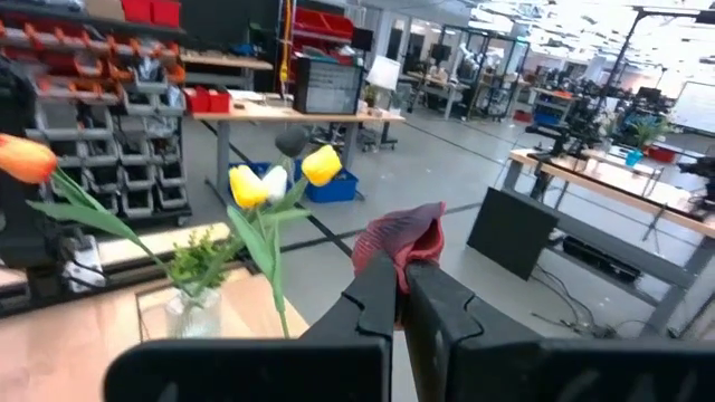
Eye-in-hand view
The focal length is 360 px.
Question: Please work out how wide the yellow tulip at pixel (321, 168) is. Give it in centimetres.
Answer: 4.5cm

Question: Seen from the camera, which is farther off, the yellow tulip at pixel (321, 168) or the orange tulip at pixel (28, 160)?
Answer: The yellow tulip

Question: Find the depth of the vase at pixel (192, 312). Give it in centimetres.
Answer: 46.5cm

